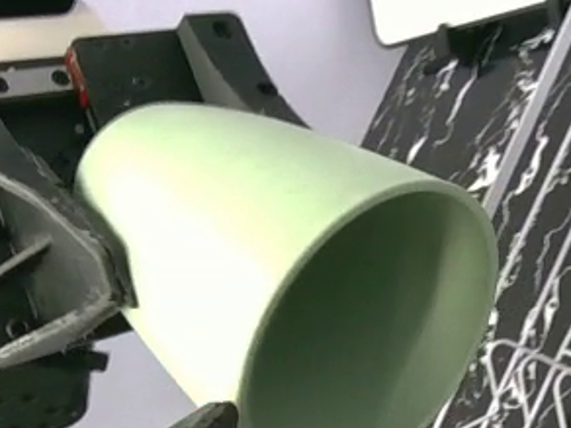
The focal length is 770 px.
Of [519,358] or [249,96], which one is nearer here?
[249,96]

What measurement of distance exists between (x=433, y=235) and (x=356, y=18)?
0.73 meters

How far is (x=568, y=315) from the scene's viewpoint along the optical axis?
0.51 meters

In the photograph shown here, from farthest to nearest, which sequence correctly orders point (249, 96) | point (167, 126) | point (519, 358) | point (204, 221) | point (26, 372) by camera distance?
point (519, 358), point (26, 372), point (249, 96), point (167, 126), point (204, 221)

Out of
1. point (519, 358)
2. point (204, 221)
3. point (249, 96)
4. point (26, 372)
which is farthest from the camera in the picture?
point (519, 358)

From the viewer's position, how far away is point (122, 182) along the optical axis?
0.646 ft

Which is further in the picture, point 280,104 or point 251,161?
point 280,104

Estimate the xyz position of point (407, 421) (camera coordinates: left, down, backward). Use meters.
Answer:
(-0.030, 0.052, -0.186)

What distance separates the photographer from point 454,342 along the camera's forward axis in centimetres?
18.9

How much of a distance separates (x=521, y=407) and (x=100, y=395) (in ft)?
1.63

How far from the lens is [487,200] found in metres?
0.63

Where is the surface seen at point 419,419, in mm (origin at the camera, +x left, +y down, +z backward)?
(-33, 51, -186)

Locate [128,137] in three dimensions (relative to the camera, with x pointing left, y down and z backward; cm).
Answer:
(3.9, -1.9, -20.8)

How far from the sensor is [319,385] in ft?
0.65

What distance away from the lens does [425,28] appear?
781mm

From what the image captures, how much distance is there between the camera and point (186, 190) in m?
0.18

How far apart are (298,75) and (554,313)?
1.461 feet

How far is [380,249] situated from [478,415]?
15.33 inches

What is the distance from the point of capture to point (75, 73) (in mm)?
286

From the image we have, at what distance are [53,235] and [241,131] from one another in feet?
0.18

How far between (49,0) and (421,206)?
7.03 inches

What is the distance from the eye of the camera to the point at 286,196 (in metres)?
0.16
